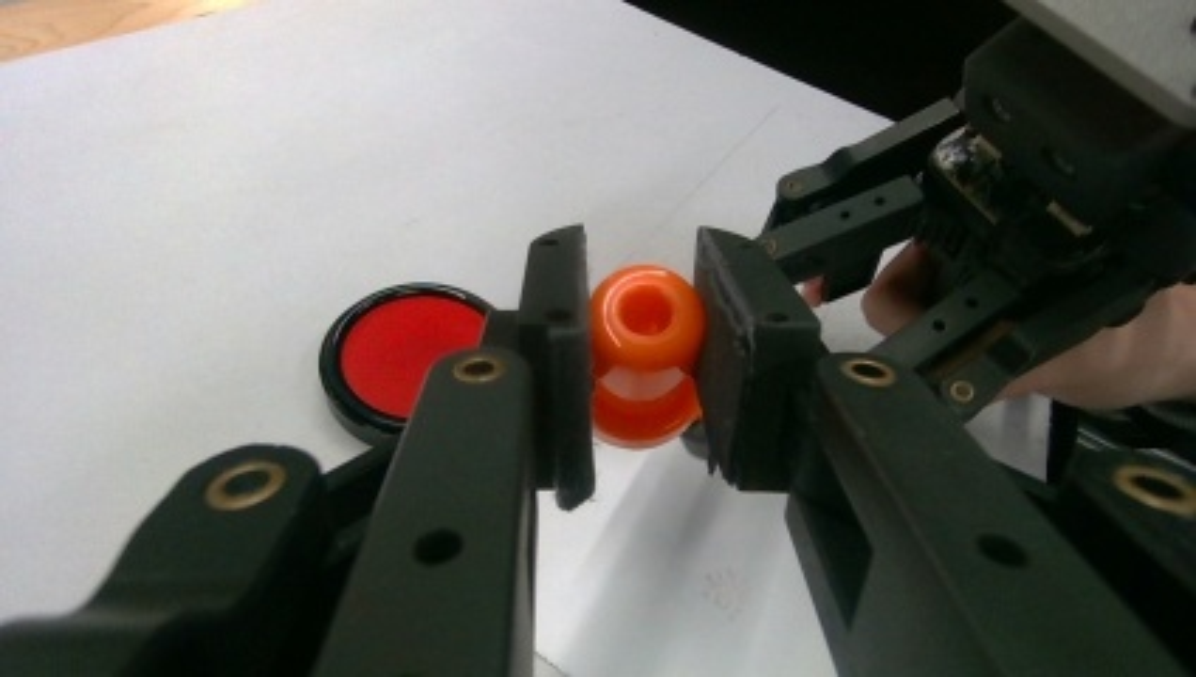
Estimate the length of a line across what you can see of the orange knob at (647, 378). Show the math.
Actual span ≈ 3.1 cm
Edge pixels: (647, 266), (647, 444)
Span in the image = 444 − 266 = 178 px
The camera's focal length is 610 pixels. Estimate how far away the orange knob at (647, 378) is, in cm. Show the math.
Depth = focal length × actual span / span in the image = 610 × 3.1 / 178 = 10.6 cm
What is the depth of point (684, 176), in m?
0.34
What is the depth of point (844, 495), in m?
0.07
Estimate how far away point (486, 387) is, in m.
0.07
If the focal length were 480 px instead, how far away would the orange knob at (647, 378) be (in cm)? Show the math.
Depth = focal length × actual span / span in the image = 480 × 3.1 / 178 = 8.4 cm
